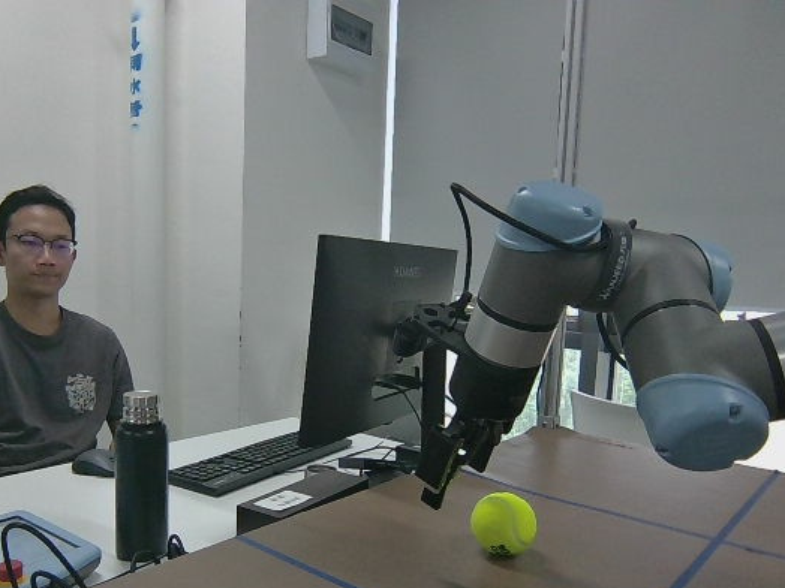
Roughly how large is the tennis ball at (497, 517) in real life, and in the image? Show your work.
Physical size ≈ 6.8 cm
Edge pixels: (480, 500), (528, 547)
Apparent size = √((528 - 480)² + (547 - 500)²) = 67 px
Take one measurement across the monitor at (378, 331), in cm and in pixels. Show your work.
Physical size ≈ 31.5 cm
Edge pixels: (369, 430), (388, 243)
Apparent size = √((388 - 369)² + (430 - 243)²) = 188 px
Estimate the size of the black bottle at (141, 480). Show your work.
Physical size ≈ 22.6 cm
Edge pixels: (141, 391), (141, 560)
Apparent size = 560 - 391 = 169 px
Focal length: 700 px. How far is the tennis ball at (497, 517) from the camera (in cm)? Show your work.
Depth = focal length × physical size / apparent size = 700 × 6.8 / 67 = 71.0 cm
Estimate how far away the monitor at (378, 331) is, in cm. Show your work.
Depth = focal length × physical size / apparent size = 700 × 31.5 / 188 = 117.3 cm
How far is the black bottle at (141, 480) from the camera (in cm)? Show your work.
Depth = focal length × physical size / apparent size = 700 × 22.6 / 169 = 93.6 cm
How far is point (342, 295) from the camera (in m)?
1.043
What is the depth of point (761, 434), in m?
0.463
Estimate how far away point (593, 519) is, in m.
0.861
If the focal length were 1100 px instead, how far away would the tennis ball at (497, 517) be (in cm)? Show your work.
Depth = focal length × physical size / apparent size = 1100 × 6.8 / 67 = 111.6 cm
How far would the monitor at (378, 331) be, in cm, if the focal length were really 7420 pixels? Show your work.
Depth = focal length × physical size / apparent size = 7420 × 31.5 / 188 = 1243.2 cm
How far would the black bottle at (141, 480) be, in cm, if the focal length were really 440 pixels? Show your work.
Depth = focal length × physical size / apparent size = 440 × 22.6 / 169 = 58.8 cm
